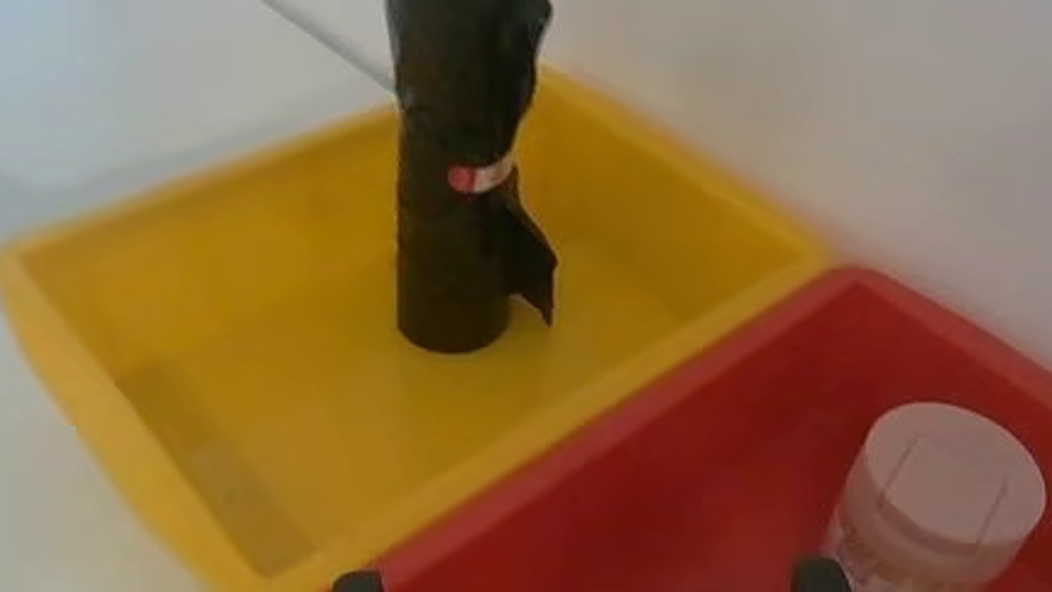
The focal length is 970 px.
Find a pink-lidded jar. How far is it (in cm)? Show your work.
Pixel: (940, 510)
Opposite edges: (860, 456), (988, 584)
Size in pixels = sqrt((988 - 860)**2 + (584 - 456)**2) = 181 px
Actual size ~ 4.9 cm
Depth = focal length * actual size / size in pixels = 970 * 4.9 / 181 = 26.3 cm
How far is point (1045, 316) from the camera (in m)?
0.330
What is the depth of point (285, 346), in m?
0.384
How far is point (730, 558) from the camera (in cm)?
33.0
